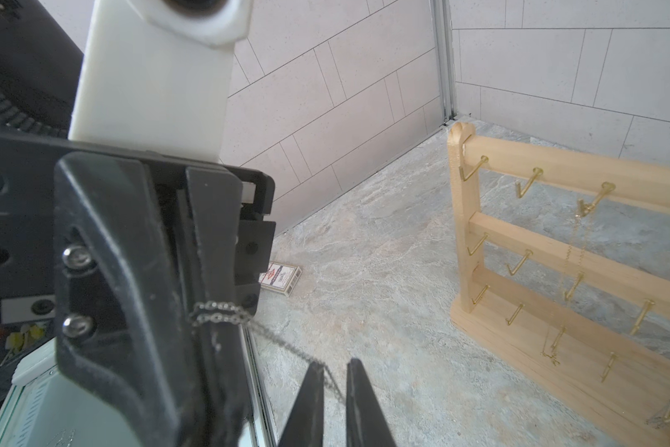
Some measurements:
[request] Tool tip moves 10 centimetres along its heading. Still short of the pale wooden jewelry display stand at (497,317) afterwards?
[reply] Yes.
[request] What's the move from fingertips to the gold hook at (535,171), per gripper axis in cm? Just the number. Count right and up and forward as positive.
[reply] 15.0, 2.0, 13.9
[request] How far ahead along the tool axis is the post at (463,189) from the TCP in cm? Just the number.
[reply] 19.7
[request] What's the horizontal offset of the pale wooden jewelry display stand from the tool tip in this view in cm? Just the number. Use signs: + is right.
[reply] 22.6
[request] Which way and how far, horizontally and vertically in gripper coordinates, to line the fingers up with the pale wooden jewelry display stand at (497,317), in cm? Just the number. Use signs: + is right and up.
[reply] 22.6, -20.8
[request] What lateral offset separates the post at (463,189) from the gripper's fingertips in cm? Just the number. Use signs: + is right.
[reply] 12.8
